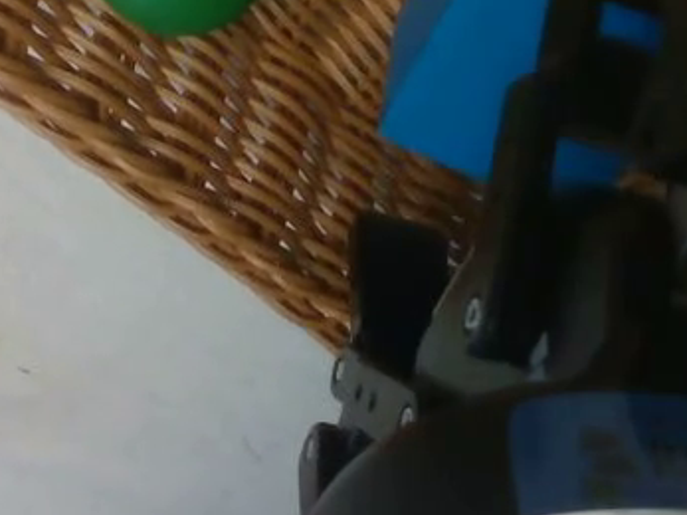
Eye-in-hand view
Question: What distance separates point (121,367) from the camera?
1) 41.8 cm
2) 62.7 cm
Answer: 1

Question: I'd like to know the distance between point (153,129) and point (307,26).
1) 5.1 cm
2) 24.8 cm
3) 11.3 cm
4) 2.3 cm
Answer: 1

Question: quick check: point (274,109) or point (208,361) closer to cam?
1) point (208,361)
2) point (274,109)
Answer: 2

